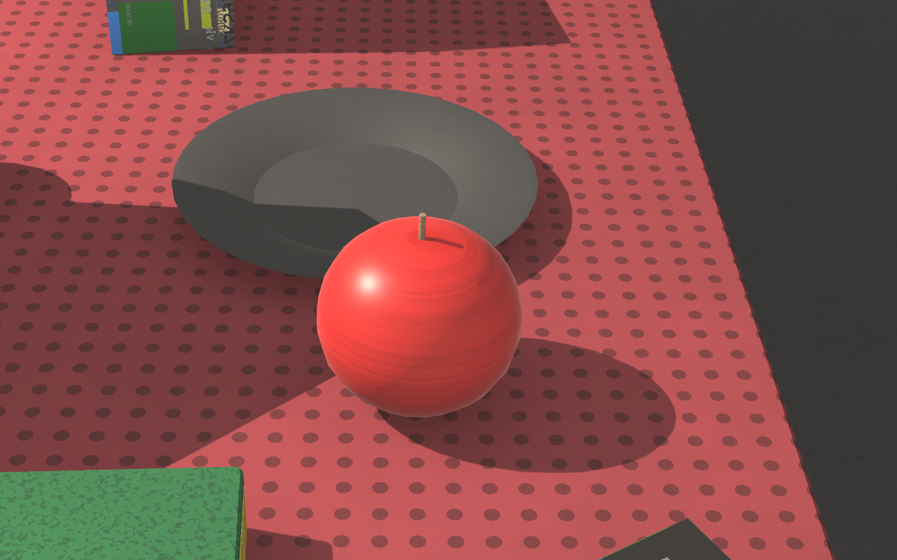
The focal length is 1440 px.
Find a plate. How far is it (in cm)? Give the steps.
Pixel: (347, 173)
Edges: (178, 209), (522, 146)
Apparent span = √((522 - 178)² + (209 - 146)²) = 350 px
Physical span ≈ 16.6 cm
Depth = focal length · physical span / apparent span = 1440 · 16.6 / 350 = 68.3 cm
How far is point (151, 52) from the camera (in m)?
0.787
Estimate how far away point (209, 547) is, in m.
0.454
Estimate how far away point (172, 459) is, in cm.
52.9
